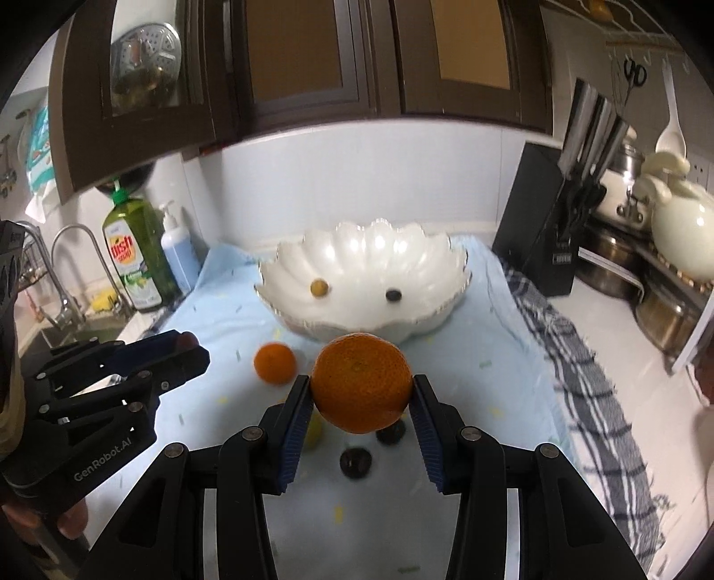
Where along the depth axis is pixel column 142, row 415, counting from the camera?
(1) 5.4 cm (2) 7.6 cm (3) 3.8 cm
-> 2
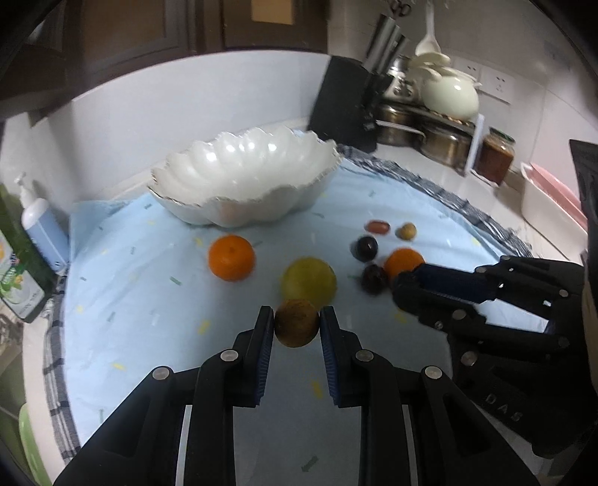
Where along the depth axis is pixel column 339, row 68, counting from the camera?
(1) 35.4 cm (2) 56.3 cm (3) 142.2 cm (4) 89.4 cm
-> 1
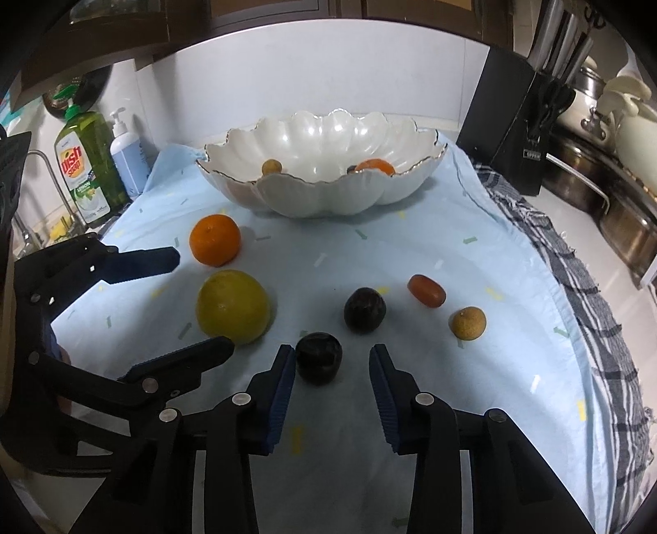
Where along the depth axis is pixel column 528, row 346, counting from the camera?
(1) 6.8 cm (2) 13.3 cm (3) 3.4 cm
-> 2
